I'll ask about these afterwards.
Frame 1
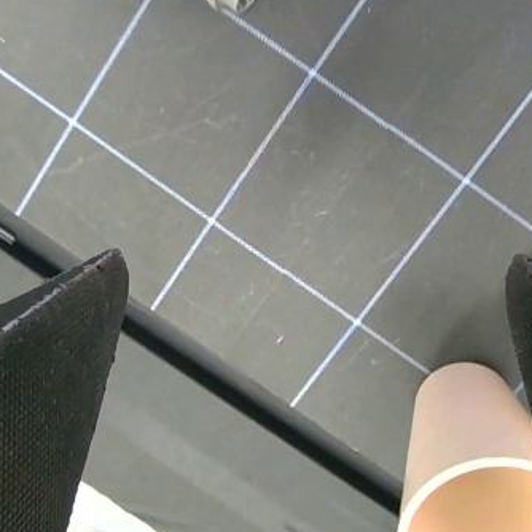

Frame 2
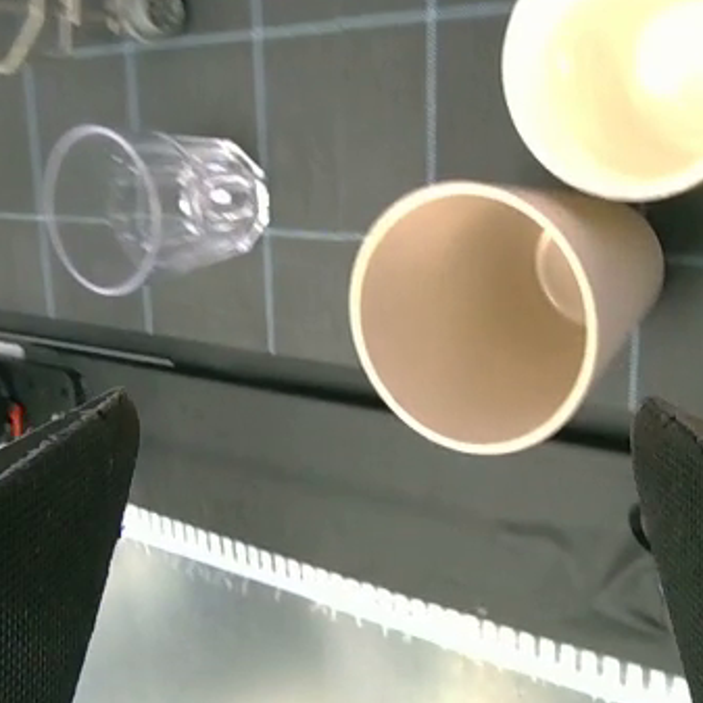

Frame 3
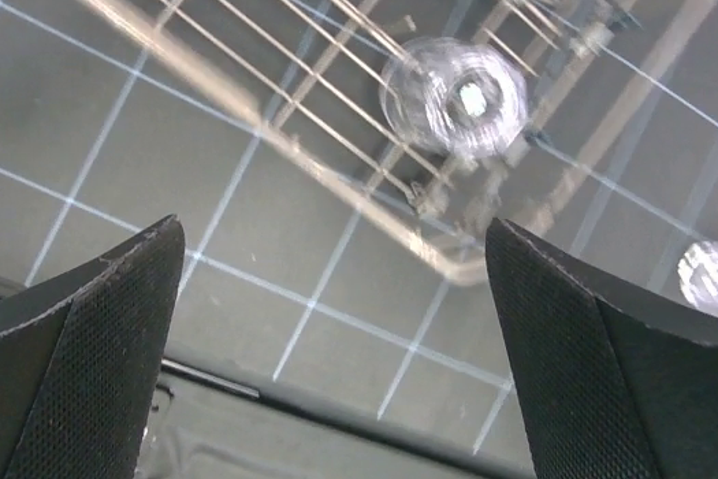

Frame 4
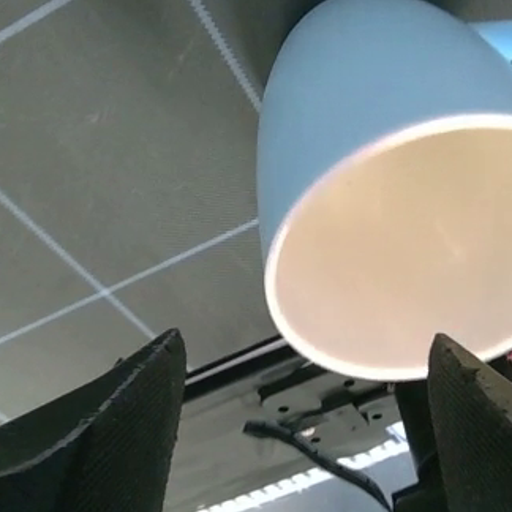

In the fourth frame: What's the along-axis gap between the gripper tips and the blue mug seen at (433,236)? around 0.052 m
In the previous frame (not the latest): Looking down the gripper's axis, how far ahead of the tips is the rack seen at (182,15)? around 0.269 m
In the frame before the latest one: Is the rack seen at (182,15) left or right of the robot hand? left
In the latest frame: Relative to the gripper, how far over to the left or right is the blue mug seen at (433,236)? right: 0.039 m
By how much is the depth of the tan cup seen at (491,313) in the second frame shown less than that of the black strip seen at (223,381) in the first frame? 0.068 m
